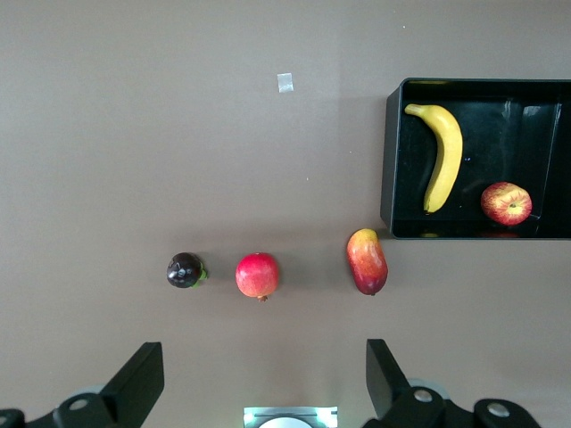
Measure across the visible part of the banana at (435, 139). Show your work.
True size: about 15.6 cm
Edge pixels: (429, 105), (447, 196)
Size in pixels = sqrt((447 - 429)^2 + (196 - 105)^2) = 93 px
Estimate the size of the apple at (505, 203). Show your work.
True size: about 6.8 cm
Edge pixels: (497, 222), (515, 184)
Size in pixels = sqrt((515 - 497)^2 + (222 - 184)^2) = 42 px
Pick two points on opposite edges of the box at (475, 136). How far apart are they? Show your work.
True size: about 24.3 cm
Edge pixels: (475, 79), (475, 238)
Size in pixels = 238 - 79 = 159 px
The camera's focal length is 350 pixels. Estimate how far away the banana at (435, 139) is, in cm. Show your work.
Depth = focal length * true size / size in pixels = 350 * 15.6 / 93 = 58.7 cm
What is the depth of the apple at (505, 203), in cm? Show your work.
Depth = focal length * true size / size in pixels = 350 * 6.8 / 42 = 56.7 cm
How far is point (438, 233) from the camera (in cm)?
56.3
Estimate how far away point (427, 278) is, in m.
0.660
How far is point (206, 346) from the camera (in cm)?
68.6
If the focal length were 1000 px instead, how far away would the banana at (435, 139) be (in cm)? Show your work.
Depth = focal length * true size / size in pixels = 1000 * 15.6 / 93 = 167.7 cm
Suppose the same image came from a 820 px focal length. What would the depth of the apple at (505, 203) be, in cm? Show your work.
Depth = focal length * true size / size in pixels = 820 * 6.8 / 42 = 132.8 cm
